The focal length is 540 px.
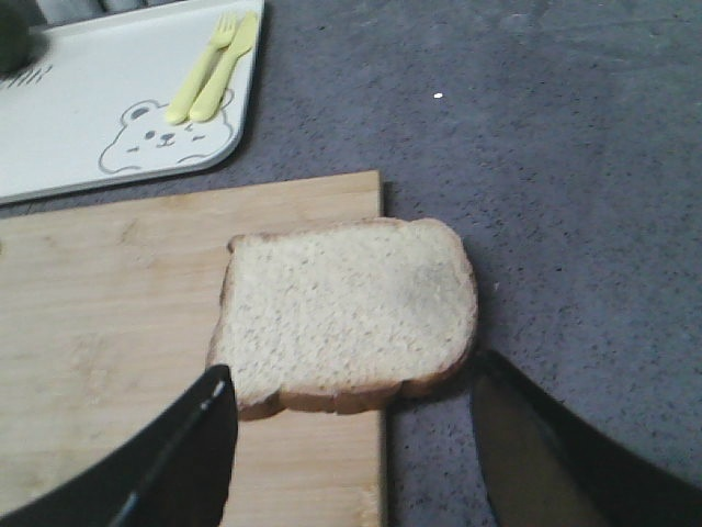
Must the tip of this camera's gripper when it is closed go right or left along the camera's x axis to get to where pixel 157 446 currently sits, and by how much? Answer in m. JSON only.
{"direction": "left", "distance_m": 0.032}

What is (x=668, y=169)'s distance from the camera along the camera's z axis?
0.33 metres

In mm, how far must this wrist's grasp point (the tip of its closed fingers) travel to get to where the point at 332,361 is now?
146

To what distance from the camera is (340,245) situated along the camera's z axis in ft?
1.00

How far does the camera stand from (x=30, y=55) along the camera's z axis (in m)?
0.60

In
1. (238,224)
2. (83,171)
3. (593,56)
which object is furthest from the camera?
(83,171)

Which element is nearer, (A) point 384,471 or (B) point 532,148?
(A) point 384,471

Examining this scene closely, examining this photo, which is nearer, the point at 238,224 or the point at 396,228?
the point at 396,228

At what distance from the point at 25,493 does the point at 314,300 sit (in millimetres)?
170

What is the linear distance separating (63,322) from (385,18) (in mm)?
383

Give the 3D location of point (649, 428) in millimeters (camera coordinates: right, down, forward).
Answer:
(135, 80, 244)

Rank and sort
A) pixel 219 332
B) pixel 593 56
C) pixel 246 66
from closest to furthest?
pixel 219 332
pixel 593 56
pixel 246 66

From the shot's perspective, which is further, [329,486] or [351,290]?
[351,290]

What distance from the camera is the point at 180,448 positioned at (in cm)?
8.3

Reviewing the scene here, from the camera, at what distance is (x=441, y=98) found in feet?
1.38

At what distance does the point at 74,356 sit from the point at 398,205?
0.22 meters

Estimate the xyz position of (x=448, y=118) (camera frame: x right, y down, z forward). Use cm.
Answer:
(7.5, -9.9, 40.5)

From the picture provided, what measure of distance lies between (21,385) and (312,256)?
18.1cm

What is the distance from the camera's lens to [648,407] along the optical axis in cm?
24.9

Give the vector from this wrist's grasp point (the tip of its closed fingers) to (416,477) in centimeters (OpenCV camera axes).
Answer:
(2.9, 7.3, 13.5)

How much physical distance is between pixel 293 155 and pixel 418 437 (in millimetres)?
236

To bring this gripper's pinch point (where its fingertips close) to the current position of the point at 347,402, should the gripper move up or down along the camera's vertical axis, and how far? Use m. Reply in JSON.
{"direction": "down", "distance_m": 0.039}

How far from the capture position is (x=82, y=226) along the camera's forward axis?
38.4 cm

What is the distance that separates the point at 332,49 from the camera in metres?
0.50

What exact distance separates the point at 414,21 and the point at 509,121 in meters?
0.17

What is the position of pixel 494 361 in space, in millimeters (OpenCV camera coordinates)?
(30, 22, 110)

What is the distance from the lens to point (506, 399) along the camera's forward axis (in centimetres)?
9.4
